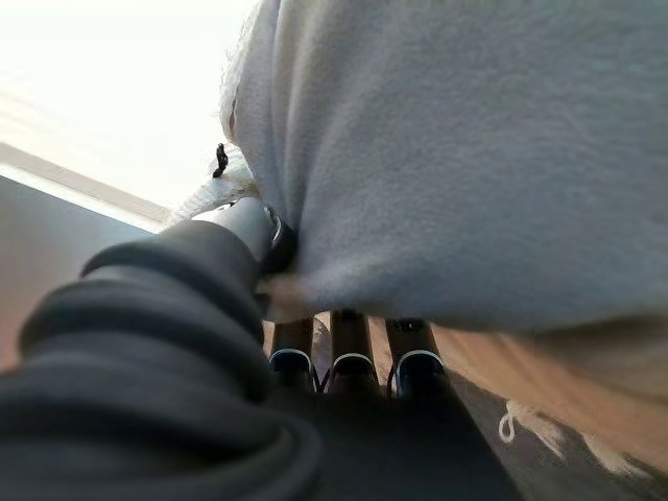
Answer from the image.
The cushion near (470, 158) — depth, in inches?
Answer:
2.2 inches
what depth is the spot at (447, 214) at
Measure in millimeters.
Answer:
60 millimeters
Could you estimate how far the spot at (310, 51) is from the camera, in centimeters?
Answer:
7.0 centimeters
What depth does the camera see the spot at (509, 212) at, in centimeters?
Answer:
5.4 centimeters
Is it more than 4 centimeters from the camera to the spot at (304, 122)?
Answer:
Yes
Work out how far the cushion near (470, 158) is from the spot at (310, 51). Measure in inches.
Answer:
1.7 inches
